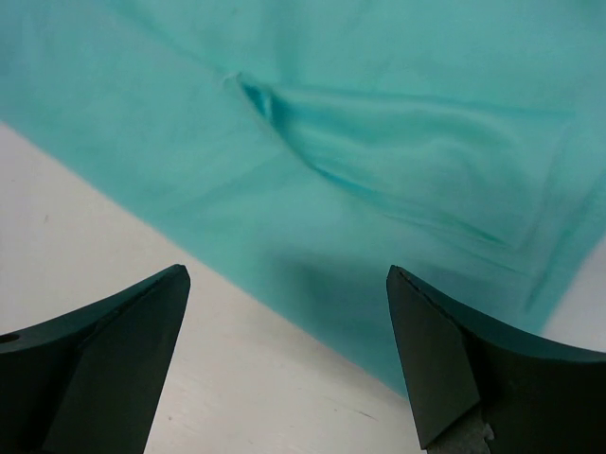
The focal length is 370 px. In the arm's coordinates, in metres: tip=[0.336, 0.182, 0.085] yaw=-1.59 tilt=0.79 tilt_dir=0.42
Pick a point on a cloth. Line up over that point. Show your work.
Cloth: at (379, 142)
Going straight down, the gripper lands at: (342, 239)
Offset right in the image ≈ 0.019 m
Offset up in the image ≈ 0.055 m
Image right, in the arm's axes = (cos(yaw), sin(yaw)) = (cos(-1.59), sin(-1.59)) = (-0.019, -1.000)
Image up, in the arm's axes = (-sin(yaw), cos(yaw)) = (1.000, -0.019)
Move = offset right × image right + offset up × image up = 0.019 × (-0.019, -1.000) + 0.055 × (1.000, -0.019) = (0.055, -0.020) m
New position = tip + move = (0.336, 0.182) + (0.055, -0.020) = (0.391, 0.162) m
Distance to move = √(0.055² + (-0.020)²) = 0.059 m
Lined up before the move (within 0.02 m)? 0.059 ≥ 0.02, so no
